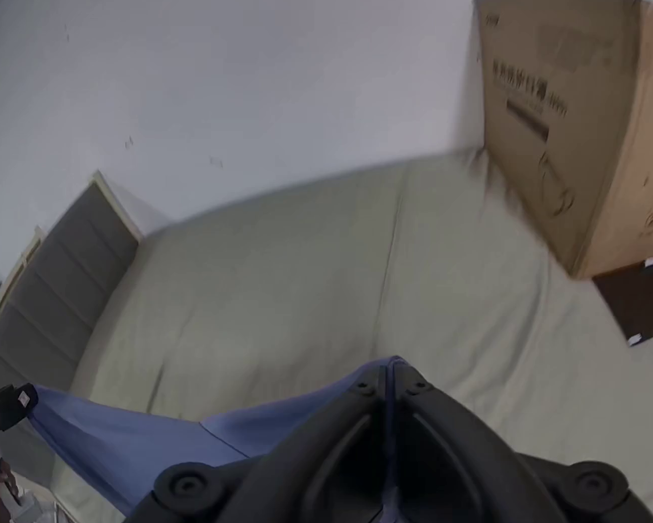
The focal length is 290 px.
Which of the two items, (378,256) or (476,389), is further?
(378,256)

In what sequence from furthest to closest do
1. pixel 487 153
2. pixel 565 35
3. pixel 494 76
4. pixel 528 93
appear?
pixel 487 153 → pixel 494 76 → pixel 528 93 → pixel 565 35

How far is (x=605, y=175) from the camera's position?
262 mm

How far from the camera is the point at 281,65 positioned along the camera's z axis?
70.9 centimetres

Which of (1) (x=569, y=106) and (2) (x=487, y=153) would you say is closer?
(1) (x=569, y=106)

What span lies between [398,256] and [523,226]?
0.982 feet

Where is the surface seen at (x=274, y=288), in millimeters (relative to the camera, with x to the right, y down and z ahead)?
(-122, 61, 660)

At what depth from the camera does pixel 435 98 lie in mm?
729

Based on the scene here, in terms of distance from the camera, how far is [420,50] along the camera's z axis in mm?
631

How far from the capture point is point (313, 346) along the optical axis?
0.520 metres

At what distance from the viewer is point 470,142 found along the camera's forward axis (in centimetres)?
80.9

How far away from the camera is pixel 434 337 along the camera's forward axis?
0.447 m

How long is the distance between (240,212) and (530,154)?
899 millimetres

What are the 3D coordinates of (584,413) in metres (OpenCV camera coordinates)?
(0.363, 0.235, 0.259)

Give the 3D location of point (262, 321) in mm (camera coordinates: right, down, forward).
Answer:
(-139, 127, 604)

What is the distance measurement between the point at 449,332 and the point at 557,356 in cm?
19.2

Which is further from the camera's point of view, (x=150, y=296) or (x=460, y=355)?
(x=150, y=296)

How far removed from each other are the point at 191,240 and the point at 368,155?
0.685 meters

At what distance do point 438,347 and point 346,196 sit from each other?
53.0 cm

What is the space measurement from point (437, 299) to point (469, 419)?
461mm

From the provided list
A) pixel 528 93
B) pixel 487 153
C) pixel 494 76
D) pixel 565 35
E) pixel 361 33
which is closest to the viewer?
pixel 565 35

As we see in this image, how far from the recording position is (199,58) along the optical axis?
0.696 m

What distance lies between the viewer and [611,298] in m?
0.341
